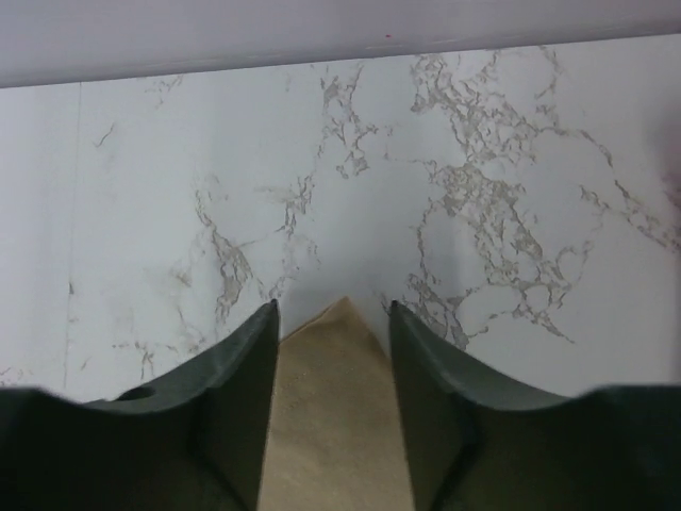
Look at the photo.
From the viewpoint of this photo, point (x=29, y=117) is 183 millimeters away.
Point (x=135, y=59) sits 173 millimeters from the camera.
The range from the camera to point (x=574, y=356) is 145 millimeters.
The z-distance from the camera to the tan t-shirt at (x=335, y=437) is 152 millimeters.
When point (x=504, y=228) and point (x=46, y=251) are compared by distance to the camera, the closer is point (x=504, y=228).
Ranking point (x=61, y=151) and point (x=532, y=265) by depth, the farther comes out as point (x=61, y=151).
